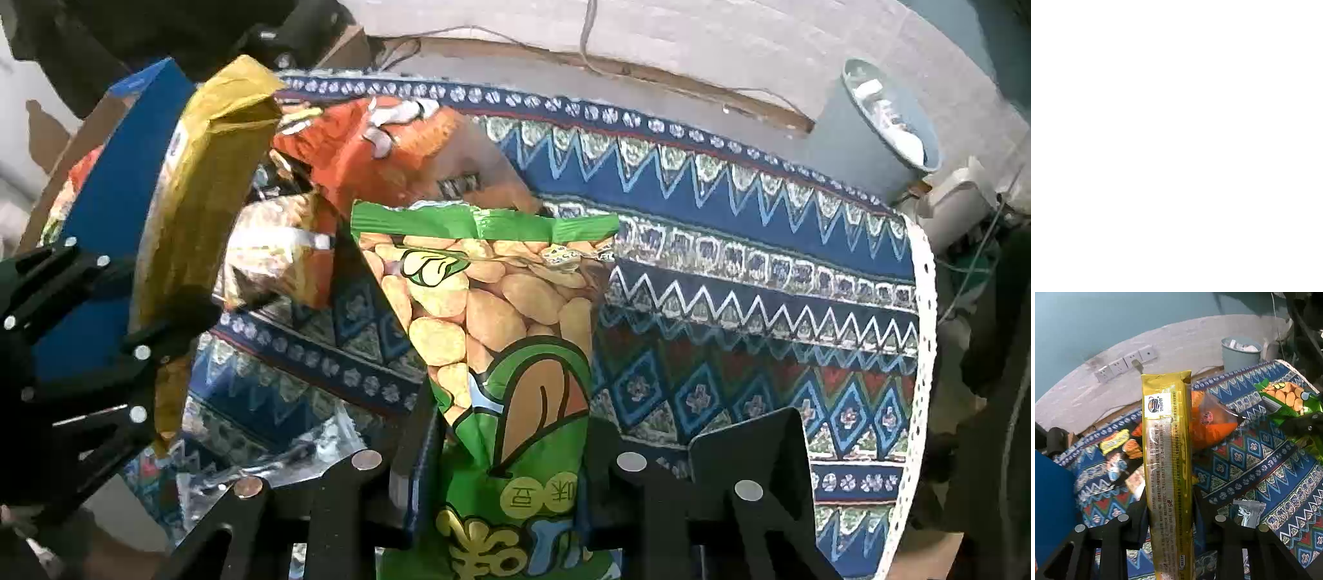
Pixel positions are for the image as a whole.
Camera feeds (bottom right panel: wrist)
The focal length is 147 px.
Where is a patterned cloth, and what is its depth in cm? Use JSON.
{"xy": [1279, 482], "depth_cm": 18.3}
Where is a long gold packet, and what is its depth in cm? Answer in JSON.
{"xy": [1167, 459], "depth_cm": 9.0}
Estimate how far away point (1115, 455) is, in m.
0.212
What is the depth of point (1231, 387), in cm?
27.2
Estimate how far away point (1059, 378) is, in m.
0.518
